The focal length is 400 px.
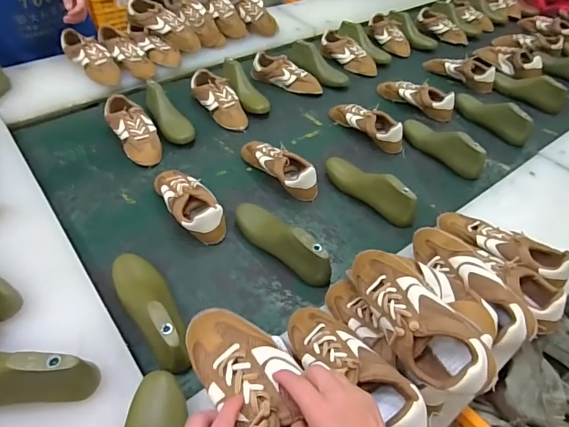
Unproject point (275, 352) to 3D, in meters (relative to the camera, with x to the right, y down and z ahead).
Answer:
(-0.010, 0.145, 0.417)

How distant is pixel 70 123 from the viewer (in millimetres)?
1048

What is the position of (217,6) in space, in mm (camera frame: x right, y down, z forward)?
(-216, -669, 1292)

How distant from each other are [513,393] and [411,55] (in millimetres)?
1146

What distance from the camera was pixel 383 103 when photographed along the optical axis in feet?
4.021

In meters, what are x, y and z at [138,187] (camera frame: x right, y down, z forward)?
(-0.326, -0.058, 0.893)

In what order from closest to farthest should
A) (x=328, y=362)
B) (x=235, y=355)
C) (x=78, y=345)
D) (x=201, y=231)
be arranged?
(x=235, y=355)
(x=328, y=362)
(x=78, y=345)
(x=201, y=231)

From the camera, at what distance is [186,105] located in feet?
3.684

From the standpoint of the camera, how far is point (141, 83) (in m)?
1.130

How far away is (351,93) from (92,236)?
33.98 inches

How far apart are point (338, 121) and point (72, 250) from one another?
726 mm

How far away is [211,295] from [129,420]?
251 millimetres

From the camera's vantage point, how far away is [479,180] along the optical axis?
97.1 cm

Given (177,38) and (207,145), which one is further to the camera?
(177,38)

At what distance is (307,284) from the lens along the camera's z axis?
74.1 centimetres

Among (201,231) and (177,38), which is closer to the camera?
(201,231)

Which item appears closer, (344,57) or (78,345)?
(78,345)

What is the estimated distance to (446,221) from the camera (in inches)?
30.82

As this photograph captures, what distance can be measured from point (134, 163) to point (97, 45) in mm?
429

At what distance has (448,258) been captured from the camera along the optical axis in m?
0.669

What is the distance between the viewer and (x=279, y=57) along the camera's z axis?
3.950 ft

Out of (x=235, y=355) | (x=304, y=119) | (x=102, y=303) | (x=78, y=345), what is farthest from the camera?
(x=304, y=119)

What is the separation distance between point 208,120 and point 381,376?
0.821 m
